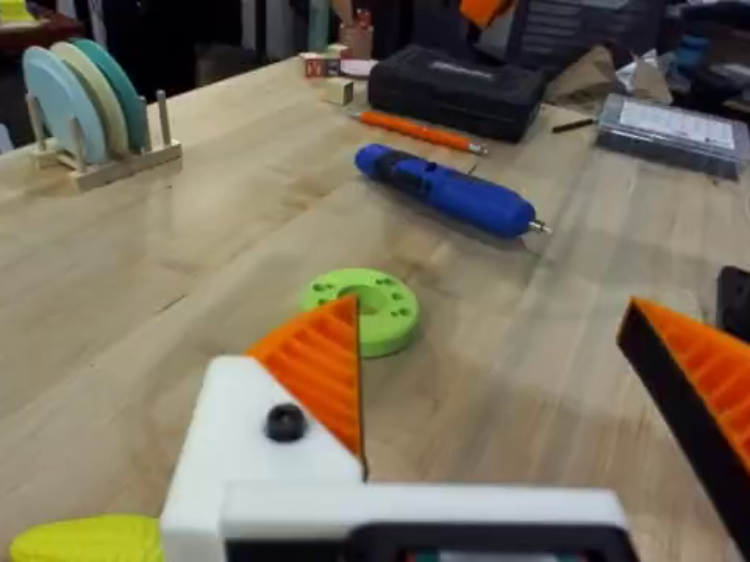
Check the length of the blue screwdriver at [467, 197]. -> 22.2 centimetres.
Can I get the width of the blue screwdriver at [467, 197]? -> 4.4 centimetres.
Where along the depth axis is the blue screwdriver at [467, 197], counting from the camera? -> 55.6 centimetres.
